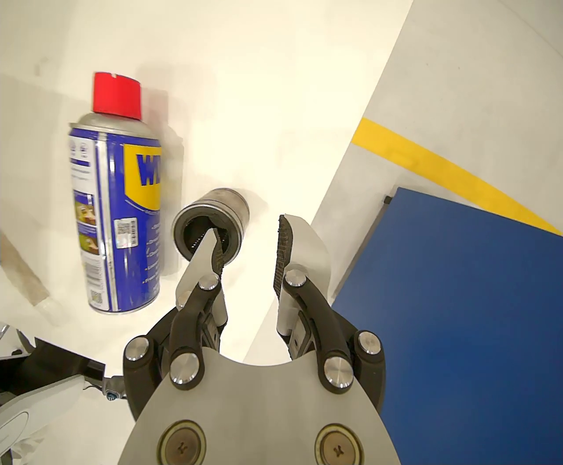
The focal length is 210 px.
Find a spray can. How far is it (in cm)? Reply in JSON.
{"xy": [116, 152], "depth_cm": 13.9}
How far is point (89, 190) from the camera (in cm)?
14.4
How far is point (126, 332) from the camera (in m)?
0.277
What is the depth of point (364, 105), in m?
0.176
